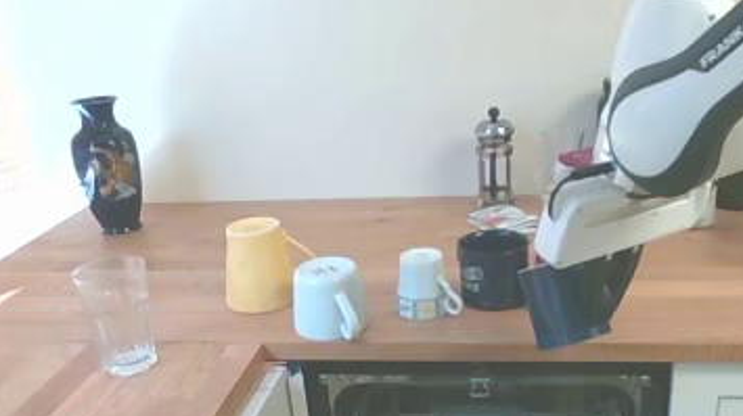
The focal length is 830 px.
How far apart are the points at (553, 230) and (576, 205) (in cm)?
3.3
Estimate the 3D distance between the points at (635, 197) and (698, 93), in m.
0.204
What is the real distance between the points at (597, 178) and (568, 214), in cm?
4.8
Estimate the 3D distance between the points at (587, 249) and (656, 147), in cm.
19.6
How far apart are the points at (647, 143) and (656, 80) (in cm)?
4.5
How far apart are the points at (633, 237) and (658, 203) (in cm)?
4.1
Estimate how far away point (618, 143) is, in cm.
64.0
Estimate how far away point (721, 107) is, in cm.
57.6
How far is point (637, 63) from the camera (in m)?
0.711
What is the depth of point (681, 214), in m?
0.846
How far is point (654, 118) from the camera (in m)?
0.609
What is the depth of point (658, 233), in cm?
84.3
